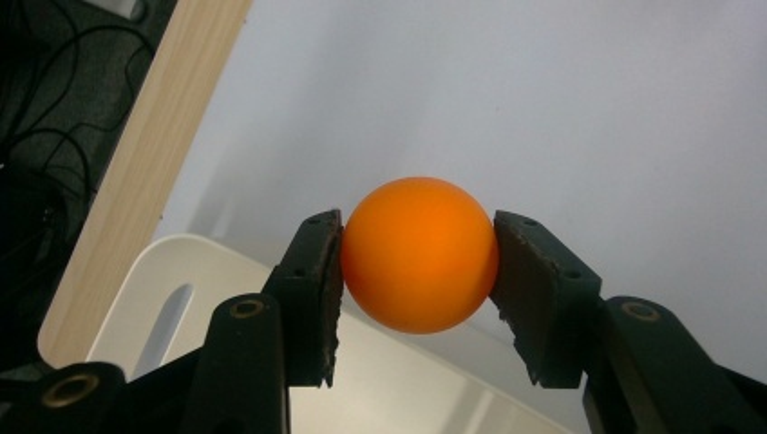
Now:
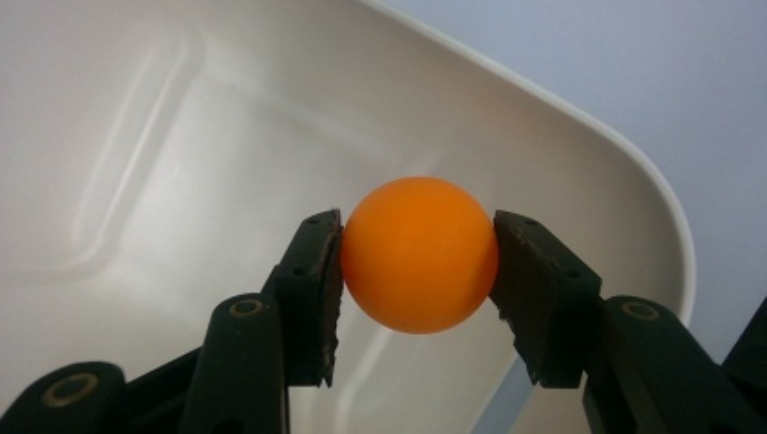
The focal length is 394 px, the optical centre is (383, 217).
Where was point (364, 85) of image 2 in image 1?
hidden
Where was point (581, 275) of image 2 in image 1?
on the gripper
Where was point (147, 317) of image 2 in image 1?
out of view
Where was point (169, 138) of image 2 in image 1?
hidden
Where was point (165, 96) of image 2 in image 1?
hidden
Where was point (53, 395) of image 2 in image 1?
on the gripper
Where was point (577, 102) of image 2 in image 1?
hidden
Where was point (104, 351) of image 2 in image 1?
out of view
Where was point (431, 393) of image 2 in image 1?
out of view
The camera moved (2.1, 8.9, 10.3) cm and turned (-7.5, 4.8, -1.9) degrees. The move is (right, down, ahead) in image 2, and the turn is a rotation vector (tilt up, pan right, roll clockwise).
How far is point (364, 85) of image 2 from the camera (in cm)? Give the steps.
In image 1: hidden, so can't triangulate
Depth ≈ 22.9 cm
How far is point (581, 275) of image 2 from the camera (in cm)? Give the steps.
In image 1: it moves with the camera, so can't triangulate
Depth ≈ 6.5 cm
